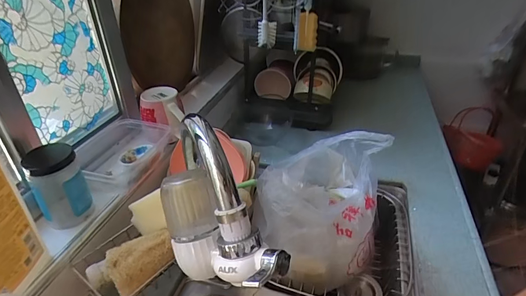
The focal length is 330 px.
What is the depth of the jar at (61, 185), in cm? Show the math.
Edges: (42, 145), (75, 226)
Physical size ≈ 12.5 cm
Size in the image = sqrt((75 - 42)^2 + (226 - 145)^2) = 87 px
Distance from the camera = focal length * physical size / size in the image = 330 * 12.5 / 87 = 47.4 cm
